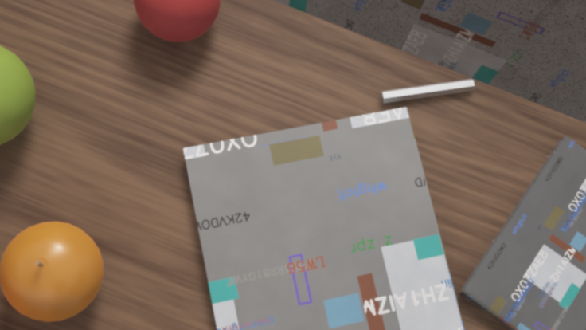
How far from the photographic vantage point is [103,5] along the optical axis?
602mm

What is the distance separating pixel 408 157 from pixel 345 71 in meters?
0.082

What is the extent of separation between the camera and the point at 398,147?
577mm

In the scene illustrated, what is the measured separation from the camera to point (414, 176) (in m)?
0.572

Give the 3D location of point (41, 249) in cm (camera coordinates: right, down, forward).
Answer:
(-15.3, 5.2, 49.7)

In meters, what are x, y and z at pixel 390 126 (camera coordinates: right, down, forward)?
(0.070, -0.028, 0.581)

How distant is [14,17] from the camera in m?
0.595

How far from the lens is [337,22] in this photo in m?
1.379

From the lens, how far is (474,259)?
57.1 centimetres

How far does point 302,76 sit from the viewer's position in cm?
59.8

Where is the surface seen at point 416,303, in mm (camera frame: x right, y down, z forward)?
(84, 94, 550)

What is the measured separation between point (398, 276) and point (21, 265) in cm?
24.5

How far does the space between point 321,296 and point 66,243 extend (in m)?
0.170

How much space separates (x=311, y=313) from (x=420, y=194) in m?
0.114

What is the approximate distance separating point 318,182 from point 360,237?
4.8 centimetres

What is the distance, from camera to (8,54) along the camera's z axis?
53.6 centimetres

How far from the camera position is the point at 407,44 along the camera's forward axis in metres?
1.355
